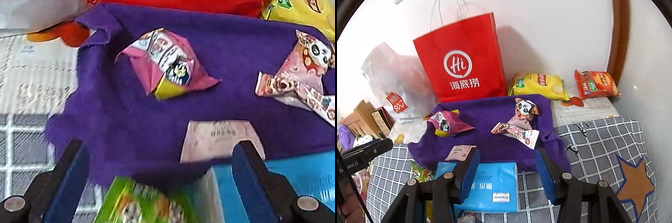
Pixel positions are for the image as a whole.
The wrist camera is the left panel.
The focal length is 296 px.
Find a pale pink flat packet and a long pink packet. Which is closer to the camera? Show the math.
Pale pink flat packet: at (218, 138), depth: about 26.8 cm
Long pink packet: at (304, 83), depth: about 33.9 cm
Depths: 26.8 < 33.9
Closer: pale pink flat packet
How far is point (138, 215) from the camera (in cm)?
20.3
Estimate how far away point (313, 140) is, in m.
0.32
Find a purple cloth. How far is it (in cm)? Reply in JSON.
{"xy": [214, 49], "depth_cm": 38.2}
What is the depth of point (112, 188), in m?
0.20
